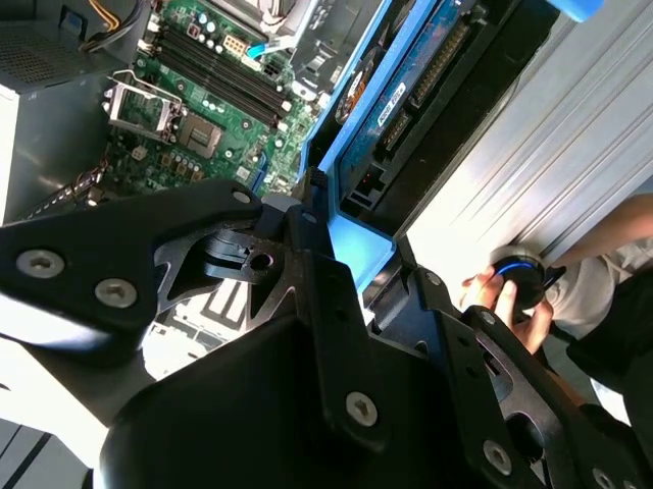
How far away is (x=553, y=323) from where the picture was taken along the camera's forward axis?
0.84 m

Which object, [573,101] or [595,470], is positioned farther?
[573,101]

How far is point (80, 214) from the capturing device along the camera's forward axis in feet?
0.25

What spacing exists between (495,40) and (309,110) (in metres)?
0.31

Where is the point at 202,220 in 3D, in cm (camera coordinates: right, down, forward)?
(-2.8, -0.5, 9.4)

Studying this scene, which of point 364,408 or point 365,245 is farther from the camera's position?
point 365,245

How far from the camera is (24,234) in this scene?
6.8 centimetres

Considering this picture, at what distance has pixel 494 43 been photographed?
0.11 metres

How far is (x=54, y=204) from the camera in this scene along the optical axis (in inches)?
16.30

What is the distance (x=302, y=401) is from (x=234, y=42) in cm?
38.5

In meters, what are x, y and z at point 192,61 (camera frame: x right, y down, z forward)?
(-0.130, -0.177, 0.392)

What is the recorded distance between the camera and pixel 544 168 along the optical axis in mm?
429

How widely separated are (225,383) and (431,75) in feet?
0.35

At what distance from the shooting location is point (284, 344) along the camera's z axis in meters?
0.08

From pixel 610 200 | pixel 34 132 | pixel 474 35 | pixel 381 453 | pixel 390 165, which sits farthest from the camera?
pixel 610 200

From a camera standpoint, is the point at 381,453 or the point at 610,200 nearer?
the point at 381,453

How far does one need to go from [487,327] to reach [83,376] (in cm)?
9.9

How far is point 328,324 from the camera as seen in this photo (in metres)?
0.08

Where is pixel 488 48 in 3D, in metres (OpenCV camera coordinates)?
(0.047, -0.056, 0.115)

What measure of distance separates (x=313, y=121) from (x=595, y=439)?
372 mm

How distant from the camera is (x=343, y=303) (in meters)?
0.09

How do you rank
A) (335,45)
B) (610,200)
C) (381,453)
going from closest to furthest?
(381,453), (335,45), (610,200)

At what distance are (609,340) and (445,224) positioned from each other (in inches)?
18.60
